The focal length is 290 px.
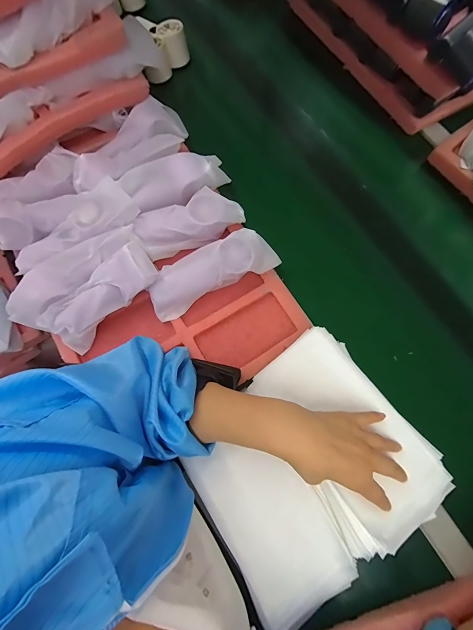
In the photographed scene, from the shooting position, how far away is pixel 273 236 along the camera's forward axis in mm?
552

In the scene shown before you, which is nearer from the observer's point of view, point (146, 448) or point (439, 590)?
point (146, 448)

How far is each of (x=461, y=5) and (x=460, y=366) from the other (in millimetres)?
594

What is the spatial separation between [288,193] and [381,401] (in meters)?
0.38

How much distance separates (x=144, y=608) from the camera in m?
0.20

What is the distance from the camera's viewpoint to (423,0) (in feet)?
1.48

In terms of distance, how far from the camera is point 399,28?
0.50 m

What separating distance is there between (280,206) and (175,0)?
103.8 centimetres

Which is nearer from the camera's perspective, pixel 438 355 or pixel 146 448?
pixel 146 448

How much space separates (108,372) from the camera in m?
0.32

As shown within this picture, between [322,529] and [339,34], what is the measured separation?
87.3cm

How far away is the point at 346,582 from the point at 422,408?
0.943ft

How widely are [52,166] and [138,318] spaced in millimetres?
274

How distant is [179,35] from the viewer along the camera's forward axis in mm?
556

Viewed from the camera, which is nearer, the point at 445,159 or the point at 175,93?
the point at 445,159

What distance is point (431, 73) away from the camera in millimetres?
490

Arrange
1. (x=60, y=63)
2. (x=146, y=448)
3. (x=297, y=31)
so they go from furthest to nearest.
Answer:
(x=297, y=31) > (x=60, y=63) > (x=146, y=448)

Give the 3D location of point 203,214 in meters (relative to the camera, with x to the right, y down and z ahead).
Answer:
(-0.049, -0.149, 0.431)

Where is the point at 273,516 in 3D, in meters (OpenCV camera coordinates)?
(0.046, 0.249, 0.359)

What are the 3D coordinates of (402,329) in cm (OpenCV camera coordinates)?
(29.3, 2.5, 51.4)

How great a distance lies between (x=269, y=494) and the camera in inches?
14.31

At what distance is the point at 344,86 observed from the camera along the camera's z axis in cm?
64.5

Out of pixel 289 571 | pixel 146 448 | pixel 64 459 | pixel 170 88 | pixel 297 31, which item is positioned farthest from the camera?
pixel 297 31
